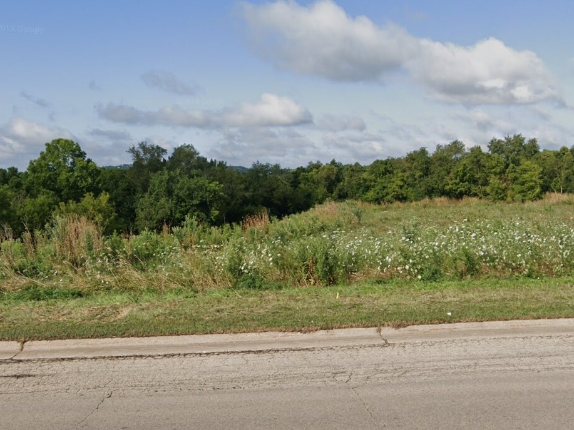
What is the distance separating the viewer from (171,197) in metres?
61.1

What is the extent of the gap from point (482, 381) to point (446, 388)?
0.42 m

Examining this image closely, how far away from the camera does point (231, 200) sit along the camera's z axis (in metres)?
70.8

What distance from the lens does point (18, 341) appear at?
6650 mm

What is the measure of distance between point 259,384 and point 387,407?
4.20 ft

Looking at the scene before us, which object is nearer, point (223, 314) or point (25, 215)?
point (223, 314)

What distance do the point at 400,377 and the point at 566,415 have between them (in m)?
1.50

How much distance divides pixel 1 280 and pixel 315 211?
2031cm

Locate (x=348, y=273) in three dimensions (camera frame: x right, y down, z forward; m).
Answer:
(1.16, 1.11, 10.40)

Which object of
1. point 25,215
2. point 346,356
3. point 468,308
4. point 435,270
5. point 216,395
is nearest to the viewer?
point 216,395

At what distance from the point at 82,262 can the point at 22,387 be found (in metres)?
6.12

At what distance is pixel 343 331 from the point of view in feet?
22.6

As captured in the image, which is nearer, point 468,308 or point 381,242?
point 468,308

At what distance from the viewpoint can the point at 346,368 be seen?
18.5ft

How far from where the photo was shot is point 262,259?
10581mm

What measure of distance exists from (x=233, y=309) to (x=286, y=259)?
2565 mm

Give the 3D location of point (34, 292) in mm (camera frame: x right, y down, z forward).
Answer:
(-4323, 1333, 9492)

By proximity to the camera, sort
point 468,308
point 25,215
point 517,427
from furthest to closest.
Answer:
point 25,215 > point 468,308 > point 517,427

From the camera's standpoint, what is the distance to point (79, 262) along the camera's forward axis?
11.2 meters

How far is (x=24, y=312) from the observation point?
815cm

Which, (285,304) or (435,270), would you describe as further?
(435,270)

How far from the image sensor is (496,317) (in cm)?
726

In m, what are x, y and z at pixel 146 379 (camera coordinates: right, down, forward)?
(-1.39, 1.63, 5.45)
